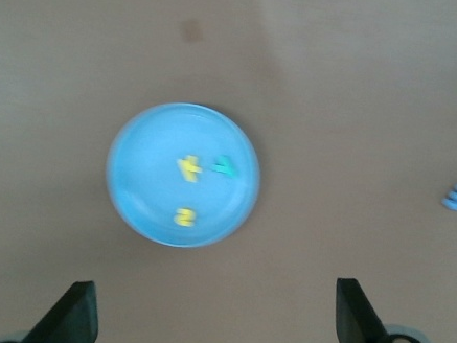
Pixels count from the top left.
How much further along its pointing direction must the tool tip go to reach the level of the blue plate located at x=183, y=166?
That'd be 399 mm.
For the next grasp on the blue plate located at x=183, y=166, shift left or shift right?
I'm going with left.
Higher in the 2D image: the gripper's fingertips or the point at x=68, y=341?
The gripper's fingertips are higher in the 2D image.
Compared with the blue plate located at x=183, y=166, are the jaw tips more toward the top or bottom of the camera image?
The jaw tips are nearer the bottom of the camera image than the blue plate located at x=183, y=166.
